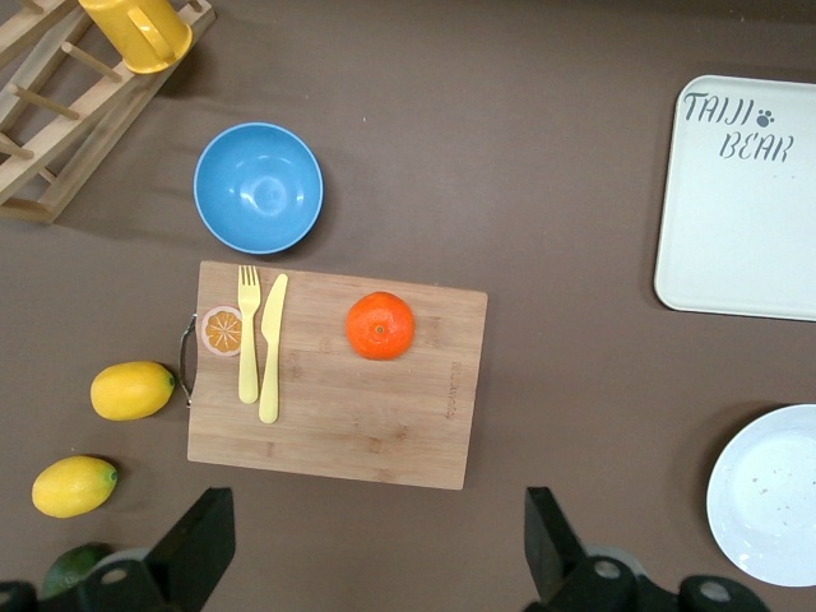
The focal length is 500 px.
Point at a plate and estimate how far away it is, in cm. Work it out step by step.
Pixel: (760, 502)
Edge pixels: (761, 417), (761, 579)
Span in pixels = 579 − 417 = 162 px
Real span ≈ 19.8 cm
Depth = focal length × real span ÷ span in pixels = 500 × 19.8 ÷ 162 = 61.1 cm
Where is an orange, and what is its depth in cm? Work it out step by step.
Pixel: (380, 319)
Edge pixels: (346, 325), (415, 325)
Span in pixels = 415 − 346 = 69 px
Real span ≈ 7.2 cm
Depth = focal length × real span ÷ span in pixels = 500 × 7.2 ÷ 69 = 52.2 cm
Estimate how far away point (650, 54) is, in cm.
55.7
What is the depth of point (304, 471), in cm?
58.4
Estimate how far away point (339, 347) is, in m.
0.57
